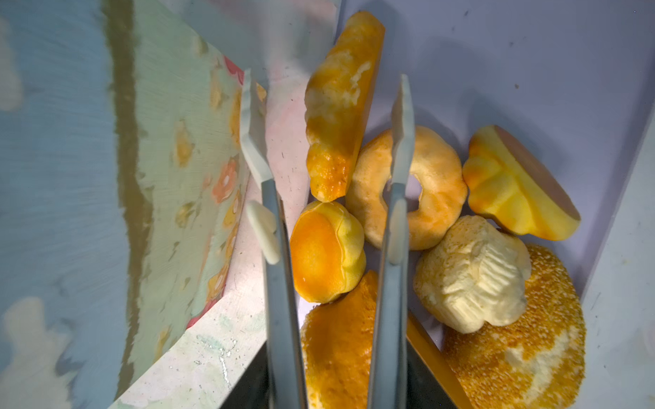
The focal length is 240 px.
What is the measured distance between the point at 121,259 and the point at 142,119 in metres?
0.06

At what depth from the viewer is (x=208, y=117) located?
14.6 centimetres

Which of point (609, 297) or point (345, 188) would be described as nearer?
point (345, 188)

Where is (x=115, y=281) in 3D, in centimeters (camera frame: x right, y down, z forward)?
(-9.8, 3.4, 11.2)

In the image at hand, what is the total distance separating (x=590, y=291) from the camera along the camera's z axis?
0.22m

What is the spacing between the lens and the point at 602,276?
0.22 m

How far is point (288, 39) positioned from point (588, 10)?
250mm

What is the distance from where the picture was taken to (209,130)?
0.15 meters

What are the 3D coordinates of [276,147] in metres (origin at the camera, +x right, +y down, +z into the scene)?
(-0.050, -0.052, 0.239)

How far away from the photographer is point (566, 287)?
19.1 centimetres

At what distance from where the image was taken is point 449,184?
198 millimetres

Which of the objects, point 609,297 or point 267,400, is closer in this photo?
point 267,400

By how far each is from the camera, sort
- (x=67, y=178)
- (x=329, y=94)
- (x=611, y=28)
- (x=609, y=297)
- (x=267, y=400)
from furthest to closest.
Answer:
1. (x=609, y=297)
2. (x=611, y=28)
3. (x=329, y=94)
4. (x=67, y=178)
5. (x=267, y=400)

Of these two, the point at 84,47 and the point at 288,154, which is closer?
the point at 84,47

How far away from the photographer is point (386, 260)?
80 millimetres

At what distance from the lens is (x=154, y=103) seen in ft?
0.35

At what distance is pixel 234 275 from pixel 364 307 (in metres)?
0.16

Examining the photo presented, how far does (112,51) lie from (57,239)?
0.06m

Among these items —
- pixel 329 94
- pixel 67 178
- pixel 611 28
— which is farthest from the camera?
pixel 611 28

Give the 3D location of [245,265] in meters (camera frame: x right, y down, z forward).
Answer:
(-0.087, 0.063, 0.258)

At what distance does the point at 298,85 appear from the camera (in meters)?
0.23

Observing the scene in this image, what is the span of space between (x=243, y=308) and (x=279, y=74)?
23.0 centimetres

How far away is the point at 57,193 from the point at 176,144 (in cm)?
5.3
